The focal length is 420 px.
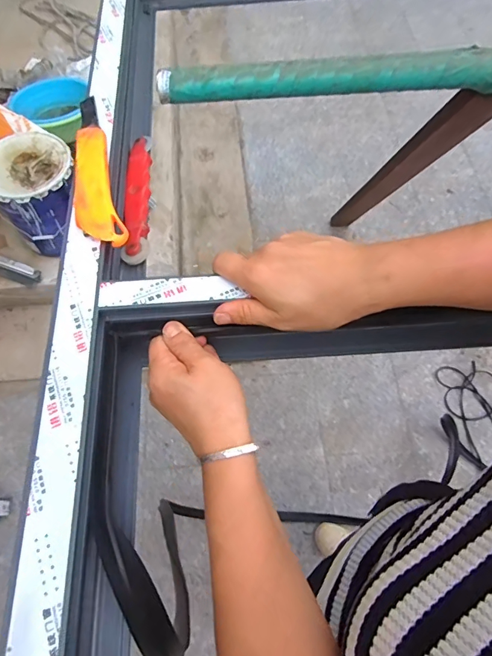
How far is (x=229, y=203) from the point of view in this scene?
72.72 inches

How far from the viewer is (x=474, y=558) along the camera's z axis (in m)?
0.247

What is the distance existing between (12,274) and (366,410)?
4.371 feet

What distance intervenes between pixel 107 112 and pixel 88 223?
171 mm

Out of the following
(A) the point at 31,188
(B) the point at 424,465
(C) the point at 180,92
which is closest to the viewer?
(C) the point at 180,92

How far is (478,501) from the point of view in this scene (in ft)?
0.925

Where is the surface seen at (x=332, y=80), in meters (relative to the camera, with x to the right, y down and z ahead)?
(0.127, -0.367, 0.632)

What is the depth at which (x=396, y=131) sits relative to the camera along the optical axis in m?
2.082

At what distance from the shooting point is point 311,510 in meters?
1.339

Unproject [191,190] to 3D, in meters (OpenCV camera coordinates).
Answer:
(-0.252, -0.628, 1.912)

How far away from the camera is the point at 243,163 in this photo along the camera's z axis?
1.960 metres

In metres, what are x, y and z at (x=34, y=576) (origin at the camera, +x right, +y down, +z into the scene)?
(-0.131, 0.153, 0.256)

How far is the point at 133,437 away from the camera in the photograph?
37.4 centimetres

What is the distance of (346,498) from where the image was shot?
1348mm

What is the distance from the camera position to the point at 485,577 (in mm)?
231

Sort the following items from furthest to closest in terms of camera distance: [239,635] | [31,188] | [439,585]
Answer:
[31,188] → [239,635] → [439,585]

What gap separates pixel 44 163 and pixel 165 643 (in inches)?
54.31

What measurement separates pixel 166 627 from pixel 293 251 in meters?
0.303

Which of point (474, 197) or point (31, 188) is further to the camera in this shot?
point (474, 197)

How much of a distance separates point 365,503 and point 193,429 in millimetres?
1193

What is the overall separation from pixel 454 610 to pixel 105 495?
0.750 feet

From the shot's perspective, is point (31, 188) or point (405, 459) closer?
point (31, 188)

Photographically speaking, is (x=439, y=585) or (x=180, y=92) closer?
(x=439, y=585)
